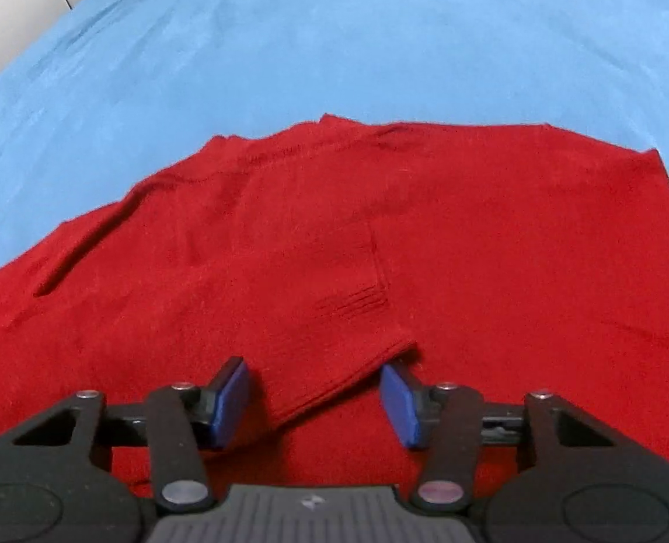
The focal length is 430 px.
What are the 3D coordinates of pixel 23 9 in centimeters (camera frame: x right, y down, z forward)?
(-87.8, -76.4, 82.6)

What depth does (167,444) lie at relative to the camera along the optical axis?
0.07 meters

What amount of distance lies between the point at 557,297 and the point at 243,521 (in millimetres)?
145

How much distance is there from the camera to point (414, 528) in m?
0.05

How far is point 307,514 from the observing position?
5.5 centimetres

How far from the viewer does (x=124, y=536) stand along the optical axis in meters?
0.04

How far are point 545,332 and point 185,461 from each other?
0.430 ft

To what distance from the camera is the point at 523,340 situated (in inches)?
5.76

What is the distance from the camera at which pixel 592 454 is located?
62mm

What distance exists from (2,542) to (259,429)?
10.6cm

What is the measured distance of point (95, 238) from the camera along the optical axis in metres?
0.22

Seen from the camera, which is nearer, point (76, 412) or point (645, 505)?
point (645, 505)

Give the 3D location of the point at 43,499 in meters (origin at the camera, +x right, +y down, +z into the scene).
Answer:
(-0.043, 0.034, 0.047)

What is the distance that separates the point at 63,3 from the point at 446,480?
5.207 feet

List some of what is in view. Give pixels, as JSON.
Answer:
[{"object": "folded sleeve cuff", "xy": [333, 370]}, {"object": "garment", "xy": [452, 230]}]

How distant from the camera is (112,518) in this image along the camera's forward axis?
0.05m

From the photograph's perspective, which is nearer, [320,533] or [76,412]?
[320,533]
